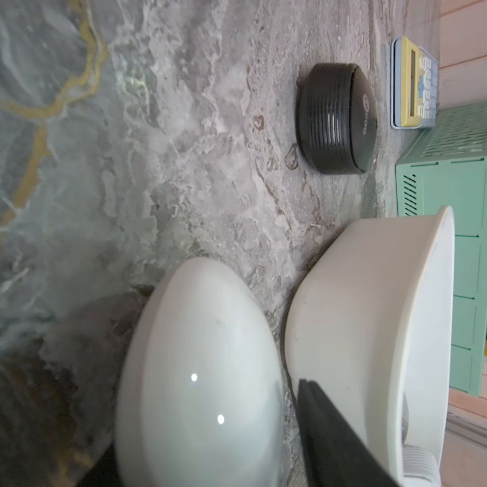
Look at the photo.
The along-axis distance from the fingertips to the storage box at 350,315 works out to 42mm.
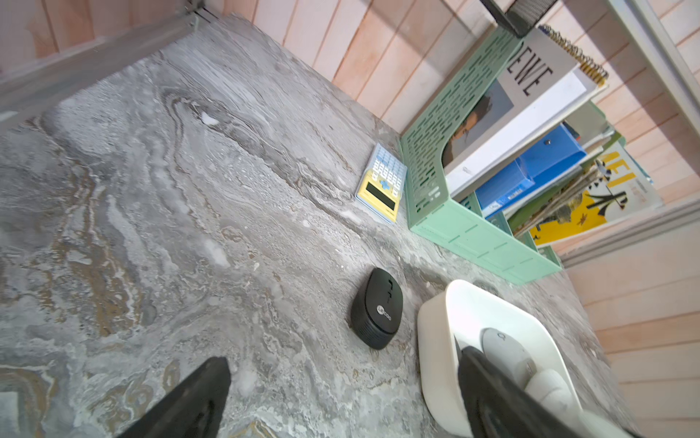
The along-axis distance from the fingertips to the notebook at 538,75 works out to 291mm.
